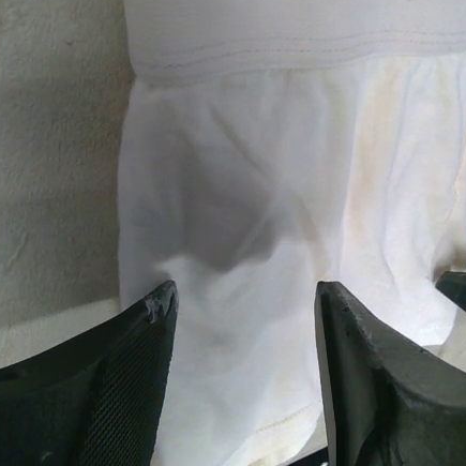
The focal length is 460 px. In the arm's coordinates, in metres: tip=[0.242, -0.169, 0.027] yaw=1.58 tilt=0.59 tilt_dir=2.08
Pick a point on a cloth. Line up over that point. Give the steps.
Cloth: at (334, 64)
Where the gripper would land: (234, 264)
Error right in the picture ~ 0.036 m
Error up in the picture ~ 0.064 m
Picture right, in the arm's axes = (cos(yaw), sin(yaw)) = (cos(1.58), sin(1.58)) = (-0.009, 1.000)
Picture up, in the arm's axes = (-sin(yaw), cos(yaw)) = (-1.000, -0.009)
Move = error right * picture right + error up * picture up = 0.036 * (-0.009, 1.000) + 0.064 * (-1.000, -0.009) = (-0.064, 0.035) m
Target = tip + move = (0.242, -0.169) + (-0.064, 0.035) = (0.178, -0.134) m
Length of the move = sqrt((-0.064)**2 + 0.035**2) = 0.073 m
Lined up to begin with (within 0.02 m)? 0.073 >= 0.02, so no
